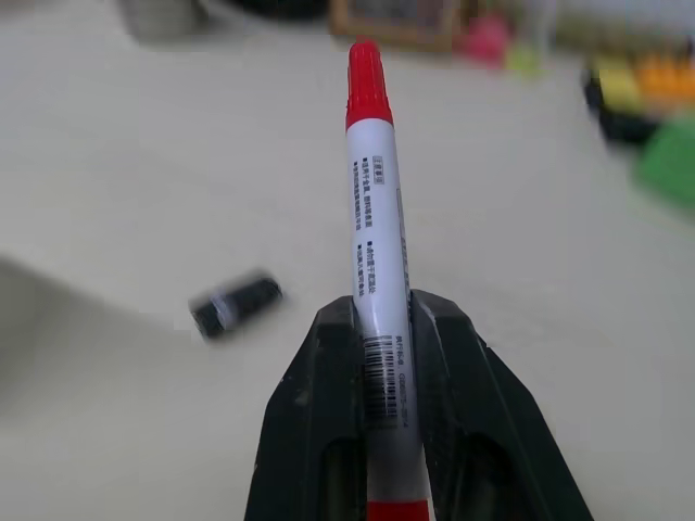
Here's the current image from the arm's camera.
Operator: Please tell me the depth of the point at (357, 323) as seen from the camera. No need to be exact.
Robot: Roughly 9 centimeters.
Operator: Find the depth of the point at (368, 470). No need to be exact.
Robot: Close to 8 centimeters.
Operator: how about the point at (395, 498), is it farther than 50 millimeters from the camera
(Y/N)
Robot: Y.
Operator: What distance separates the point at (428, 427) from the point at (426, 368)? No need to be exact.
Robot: Straight line: 1 centimeter.
